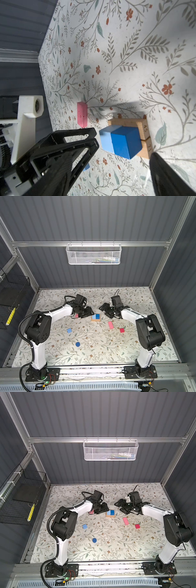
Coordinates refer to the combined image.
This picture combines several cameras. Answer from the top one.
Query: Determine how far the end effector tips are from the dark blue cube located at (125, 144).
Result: about 5.3 centimeters
